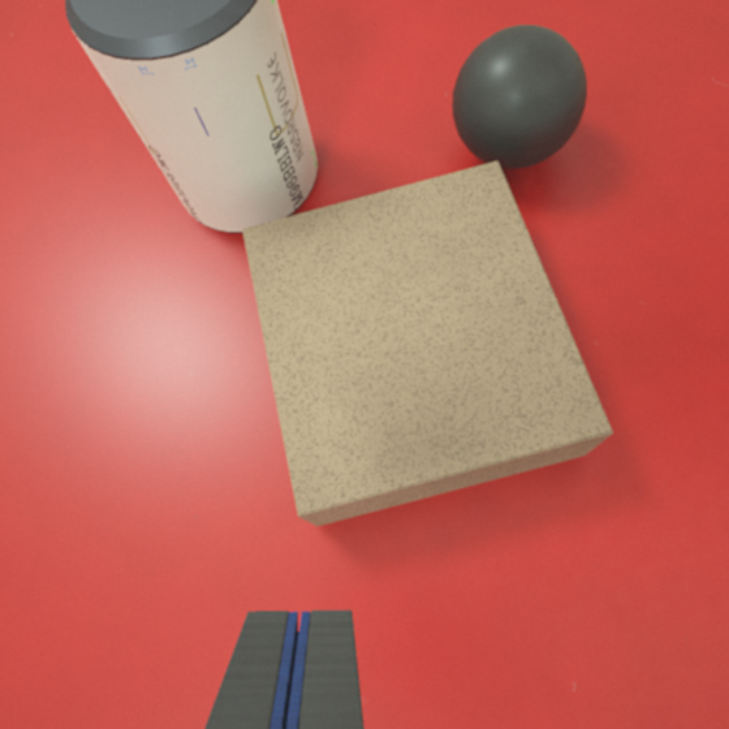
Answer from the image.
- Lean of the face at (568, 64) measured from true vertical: 53 degrees
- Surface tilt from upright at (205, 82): 0 degrees
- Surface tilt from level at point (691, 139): 0 degrees
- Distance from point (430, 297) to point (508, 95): 9.4 cm
